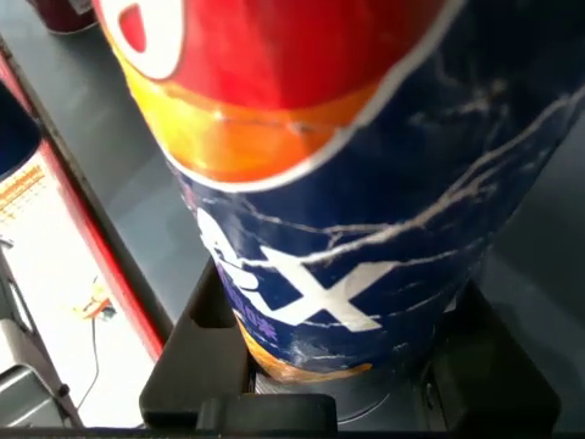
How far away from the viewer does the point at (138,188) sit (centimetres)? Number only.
23.0
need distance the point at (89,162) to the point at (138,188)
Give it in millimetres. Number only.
42
